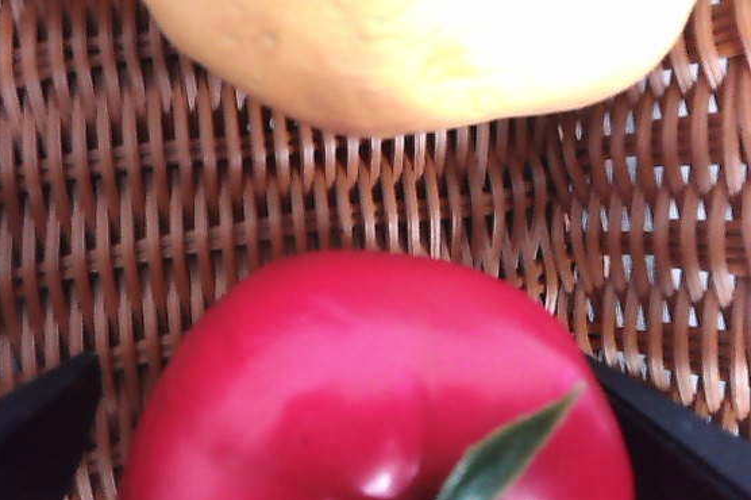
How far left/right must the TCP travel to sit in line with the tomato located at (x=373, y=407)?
right: 0.005 metres
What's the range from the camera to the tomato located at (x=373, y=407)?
0.075 metres
